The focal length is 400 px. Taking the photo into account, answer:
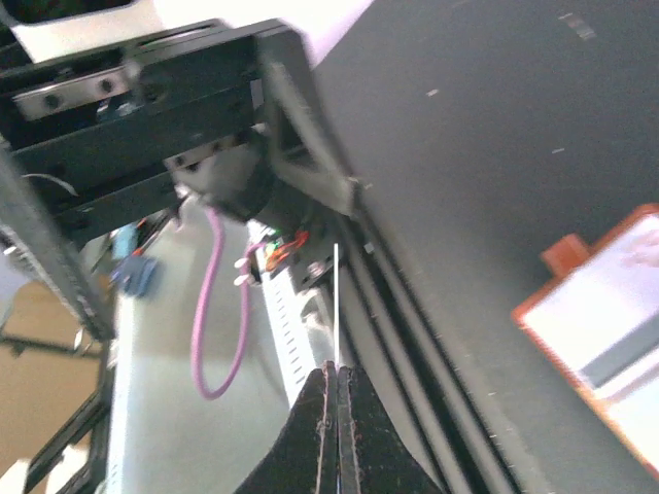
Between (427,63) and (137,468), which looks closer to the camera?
(427,63)

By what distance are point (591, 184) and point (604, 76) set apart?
0.290 feet

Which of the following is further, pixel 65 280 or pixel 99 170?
pixel 99 170

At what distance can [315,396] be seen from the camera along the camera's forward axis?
0.076m

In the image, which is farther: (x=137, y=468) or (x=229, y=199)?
(x=137, y=468)

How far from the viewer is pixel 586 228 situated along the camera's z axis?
10.18 inches

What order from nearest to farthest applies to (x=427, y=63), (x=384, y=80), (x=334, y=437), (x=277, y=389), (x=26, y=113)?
(x=334, y=437), (x=26, y=113), (x=277, y=389), (x=427, y=63), (x=384, y=80)

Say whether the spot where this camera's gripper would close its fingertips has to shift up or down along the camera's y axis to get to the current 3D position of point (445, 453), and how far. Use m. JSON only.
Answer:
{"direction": "down", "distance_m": 0.103}

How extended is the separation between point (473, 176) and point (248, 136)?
0.206 metres

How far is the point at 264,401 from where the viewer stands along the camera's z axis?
40.6 cm

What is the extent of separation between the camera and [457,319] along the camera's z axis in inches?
11.69

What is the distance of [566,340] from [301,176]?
0.601 feet

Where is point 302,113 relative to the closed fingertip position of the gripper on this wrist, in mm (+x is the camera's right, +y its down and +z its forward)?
(-12, -86, 61)

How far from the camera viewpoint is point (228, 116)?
0.194 metres

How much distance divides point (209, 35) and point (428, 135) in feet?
0.897

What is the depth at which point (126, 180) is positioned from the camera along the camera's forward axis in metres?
0.174

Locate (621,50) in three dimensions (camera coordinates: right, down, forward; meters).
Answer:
(0.213, -0.142, 0.287)

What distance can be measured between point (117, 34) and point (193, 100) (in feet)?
0.123

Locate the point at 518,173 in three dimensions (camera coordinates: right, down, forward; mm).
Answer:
(148, -58, 307)

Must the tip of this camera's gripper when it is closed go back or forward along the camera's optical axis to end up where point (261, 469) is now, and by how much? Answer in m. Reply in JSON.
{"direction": "back", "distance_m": 0.041}

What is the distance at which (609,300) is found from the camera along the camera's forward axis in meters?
0.227

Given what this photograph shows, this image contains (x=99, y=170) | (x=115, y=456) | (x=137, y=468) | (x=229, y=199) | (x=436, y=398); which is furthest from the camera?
(x=115, y=456)

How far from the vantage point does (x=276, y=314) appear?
1.444 ft

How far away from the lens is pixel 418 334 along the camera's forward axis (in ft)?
1.035

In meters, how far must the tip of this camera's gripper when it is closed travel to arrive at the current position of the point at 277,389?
0.325

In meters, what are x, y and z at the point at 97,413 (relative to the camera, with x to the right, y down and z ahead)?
(-0.379, 0.274, 0.662)

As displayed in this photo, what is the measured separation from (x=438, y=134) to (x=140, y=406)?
550 millimetres
